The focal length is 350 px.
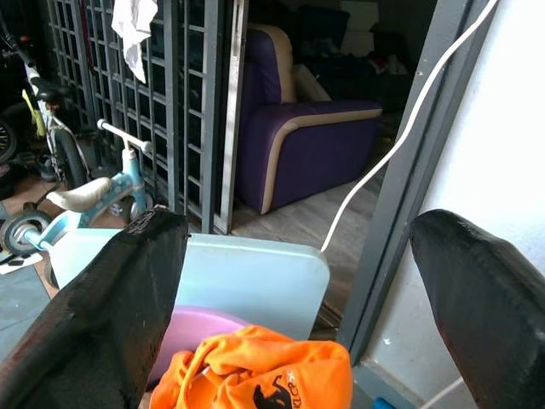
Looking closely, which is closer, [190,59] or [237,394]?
[237,394]

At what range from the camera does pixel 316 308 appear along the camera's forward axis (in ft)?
1.556

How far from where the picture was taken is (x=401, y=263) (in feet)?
2.596

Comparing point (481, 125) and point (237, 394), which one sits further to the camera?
point (481, 125)

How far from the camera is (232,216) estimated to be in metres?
1.532

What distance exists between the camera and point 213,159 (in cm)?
119.9

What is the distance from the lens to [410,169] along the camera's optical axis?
67.1cm

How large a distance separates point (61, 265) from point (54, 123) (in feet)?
4.175

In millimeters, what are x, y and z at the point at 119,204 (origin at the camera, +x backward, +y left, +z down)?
(-1378, 608, 22)

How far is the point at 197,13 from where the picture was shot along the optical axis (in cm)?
106.3

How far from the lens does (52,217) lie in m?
1.351

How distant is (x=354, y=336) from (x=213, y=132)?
75.2cm

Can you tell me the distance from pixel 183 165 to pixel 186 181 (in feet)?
0.196

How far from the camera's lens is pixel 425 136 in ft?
2.120

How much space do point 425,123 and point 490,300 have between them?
2.065 feet

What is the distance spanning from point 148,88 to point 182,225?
1.357m

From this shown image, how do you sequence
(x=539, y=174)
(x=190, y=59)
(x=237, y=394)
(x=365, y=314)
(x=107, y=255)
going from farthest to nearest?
(x=190, y=59) → (x=365, y=314) → (x=539, y=174) → (x=237, y=394) → (x=107, y=255)

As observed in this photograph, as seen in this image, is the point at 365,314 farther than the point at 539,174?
Yes

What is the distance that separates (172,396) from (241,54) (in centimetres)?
105.4

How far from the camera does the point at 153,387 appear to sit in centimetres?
42.5

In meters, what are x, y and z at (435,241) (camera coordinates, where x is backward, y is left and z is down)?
(-0.089, -0.042, 0.011)

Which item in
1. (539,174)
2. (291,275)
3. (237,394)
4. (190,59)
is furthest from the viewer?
(190,59)

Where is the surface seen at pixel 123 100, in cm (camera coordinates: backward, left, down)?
(-143.8, 61.7, -41.4)
